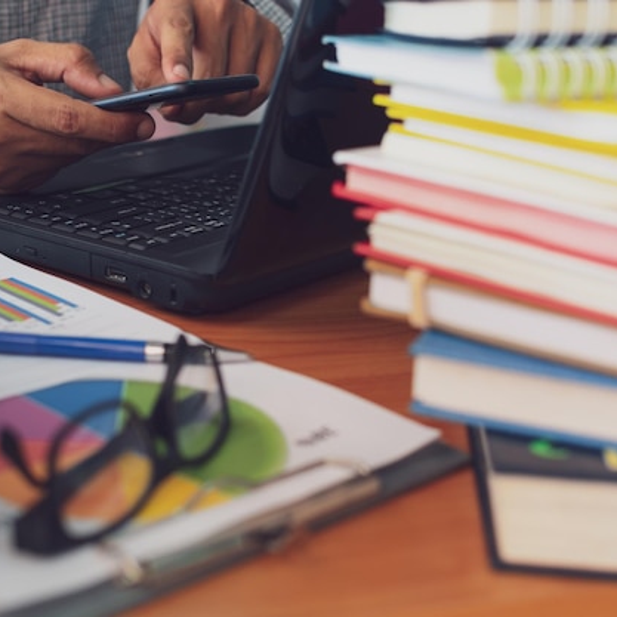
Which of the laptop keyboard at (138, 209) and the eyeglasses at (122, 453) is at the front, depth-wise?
the eyeglasses
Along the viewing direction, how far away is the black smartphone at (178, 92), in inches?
35.6 in
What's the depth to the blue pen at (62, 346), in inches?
29.7 in
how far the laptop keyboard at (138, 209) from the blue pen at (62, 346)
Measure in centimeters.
18.6 cm
